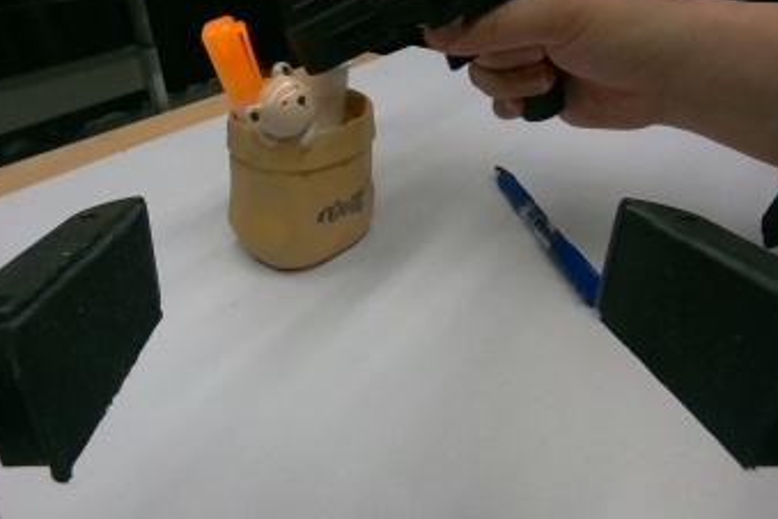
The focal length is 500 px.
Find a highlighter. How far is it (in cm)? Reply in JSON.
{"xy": [235, 58], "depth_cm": 23.0}
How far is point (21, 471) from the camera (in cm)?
18.4
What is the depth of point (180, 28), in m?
2.232
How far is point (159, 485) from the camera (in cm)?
17.9
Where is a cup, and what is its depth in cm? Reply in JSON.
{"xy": [301, 194], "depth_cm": 24.8}
